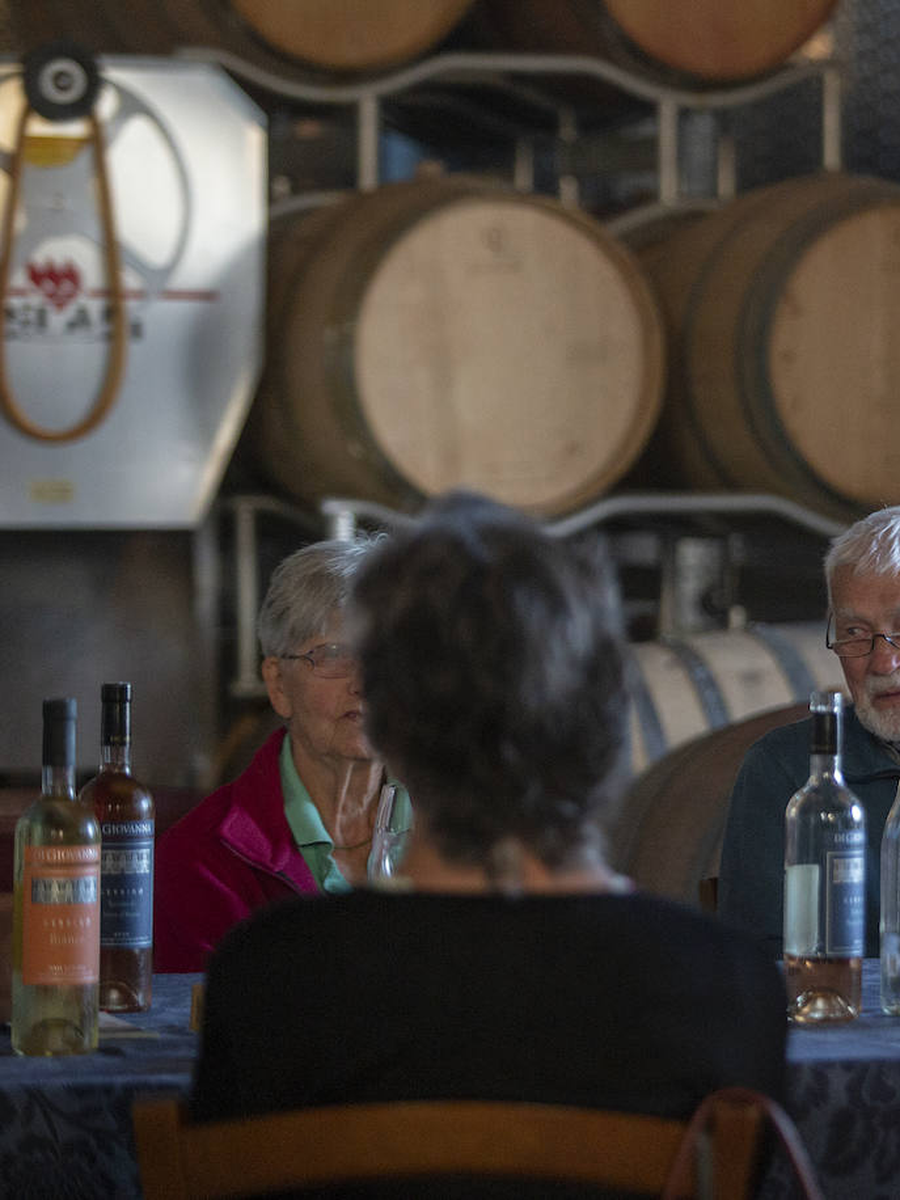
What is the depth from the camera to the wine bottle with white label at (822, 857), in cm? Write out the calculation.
Opposite edges: (825, 692), (822, 1023)
Actual size parallel to the image plane ≈ 32.0 cm
Apparent size = √((825 - 822)² + (1023 - 692)²) = 331 px
Focal length ≈ 4290 px
Depth = focal length × actual size / apparent size = 4290 × 32.0 / 331 = 414.7 cm
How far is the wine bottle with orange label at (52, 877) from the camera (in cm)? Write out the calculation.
Opposite edges: (58, 699), (54, 1056)
Actual size parallel to the image plane ≈ 30.9 cm
Apparent size = √((58 - 54)² + (1056 - 699)²) = 357 px
Depth = focal length × actual size / apparent size = 4290 × 30.9 / 357 = 371.3 cm
